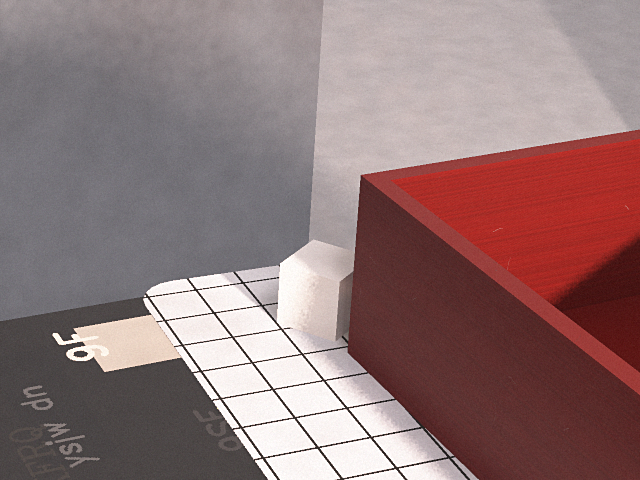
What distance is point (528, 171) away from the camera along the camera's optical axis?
65.8 cm

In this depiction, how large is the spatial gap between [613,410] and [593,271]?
7.46 inches

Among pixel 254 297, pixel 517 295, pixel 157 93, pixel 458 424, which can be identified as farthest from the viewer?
pixel 157 93

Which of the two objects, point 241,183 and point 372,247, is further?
point 241,183

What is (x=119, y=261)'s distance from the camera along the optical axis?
2425mm

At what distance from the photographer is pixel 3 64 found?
2.220 metres

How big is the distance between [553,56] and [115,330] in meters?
3.088

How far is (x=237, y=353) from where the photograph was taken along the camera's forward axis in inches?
25.90

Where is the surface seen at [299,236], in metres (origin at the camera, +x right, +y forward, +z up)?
(-0.030, 2.546, 0.005)

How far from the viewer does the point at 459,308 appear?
0.583 meters

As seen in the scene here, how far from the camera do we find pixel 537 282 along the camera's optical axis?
68.5 cm

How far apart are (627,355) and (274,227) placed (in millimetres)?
1862

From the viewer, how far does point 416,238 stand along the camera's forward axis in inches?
23.68

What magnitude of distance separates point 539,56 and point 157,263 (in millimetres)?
1463

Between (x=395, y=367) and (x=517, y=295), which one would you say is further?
(x=395, y=367)

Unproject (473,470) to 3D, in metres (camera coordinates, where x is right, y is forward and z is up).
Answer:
(0.053, 0.592, -0.079)

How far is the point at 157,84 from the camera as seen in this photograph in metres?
2.333
